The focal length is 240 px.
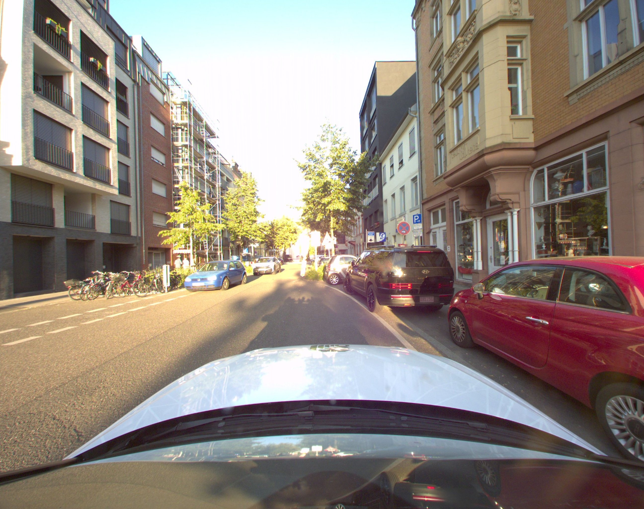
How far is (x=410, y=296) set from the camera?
5231mm

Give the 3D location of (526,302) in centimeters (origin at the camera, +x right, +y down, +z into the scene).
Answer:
(227, 56, 274)

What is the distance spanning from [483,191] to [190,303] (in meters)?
11.2

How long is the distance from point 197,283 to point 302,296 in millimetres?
5030

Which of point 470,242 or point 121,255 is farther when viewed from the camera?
point 121,255

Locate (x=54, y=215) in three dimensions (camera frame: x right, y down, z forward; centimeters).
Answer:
(-1426, -195, 1262)

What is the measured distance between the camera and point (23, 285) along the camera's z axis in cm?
1168

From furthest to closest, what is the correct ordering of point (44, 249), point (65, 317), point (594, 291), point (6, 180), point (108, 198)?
point (108, 198) > point (44, 249) > point (6, 180) > point (65, 317) > point (594, 291)

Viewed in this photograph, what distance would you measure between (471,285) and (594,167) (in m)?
5.93

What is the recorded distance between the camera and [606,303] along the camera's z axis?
2008mm

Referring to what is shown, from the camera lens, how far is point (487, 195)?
8.92 metres

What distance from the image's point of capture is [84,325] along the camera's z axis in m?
5.95

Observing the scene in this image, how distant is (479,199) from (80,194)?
21.8 m

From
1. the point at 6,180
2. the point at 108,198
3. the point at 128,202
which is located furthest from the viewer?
the point at 128,202

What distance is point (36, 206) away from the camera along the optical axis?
466 inches

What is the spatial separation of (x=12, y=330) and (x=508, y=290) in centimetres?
1064

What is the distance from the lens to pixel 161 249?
22.6m

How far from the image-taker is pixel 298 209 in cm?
1824

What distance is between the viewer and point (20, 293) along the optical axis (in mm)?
11508

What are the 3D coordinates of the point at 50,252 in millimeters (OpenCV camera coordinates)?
(-14416, -55, 12601)

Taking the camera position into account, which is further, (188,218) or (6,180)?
(188,218)

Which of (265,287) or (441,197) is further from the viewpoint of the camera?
(441,197)

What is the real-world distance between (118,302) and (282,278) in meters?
8.90
